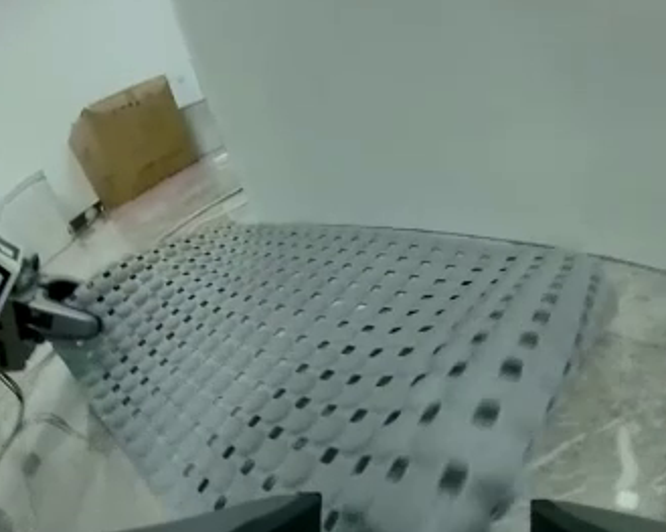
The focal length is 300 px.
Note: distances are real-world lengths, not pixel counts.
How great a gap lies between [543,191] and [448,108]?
0.419 feet

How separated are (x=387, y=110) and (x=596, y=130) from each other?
212 millimetres

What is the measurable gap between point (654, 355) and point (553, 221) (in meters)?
0.173

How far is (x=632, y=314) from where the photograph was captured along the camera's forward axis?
0.179m

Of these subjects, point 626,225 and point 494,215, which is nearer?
point 626,225

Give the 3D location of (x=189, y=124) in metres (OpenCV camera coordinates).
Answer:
(-1.090, -1.075, 2.331)

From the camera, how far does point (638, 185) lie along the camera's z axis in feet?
0.653

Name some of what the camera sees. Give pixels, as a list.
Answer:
- cardboard box (138, 138)

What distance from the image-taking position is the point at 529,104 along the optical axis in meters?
0.242

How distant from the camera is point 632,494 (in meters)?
0.081

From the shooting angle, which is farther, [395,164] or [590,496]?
[395,164]

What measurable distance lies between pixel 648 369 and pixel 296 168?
0.473m

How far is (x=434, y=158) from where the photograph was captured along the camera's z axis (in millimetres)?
331

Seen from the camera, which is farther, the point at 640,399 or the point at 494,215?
the point at 494,215

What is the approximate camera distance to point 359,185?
0.408m

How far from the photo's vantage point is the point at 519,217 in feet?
0.976

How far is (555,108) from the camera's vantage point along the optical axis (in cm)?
22.7

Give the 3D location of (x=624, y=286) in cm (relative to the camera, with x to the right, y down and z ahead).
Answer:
(27.0, 0.1, 20.7)
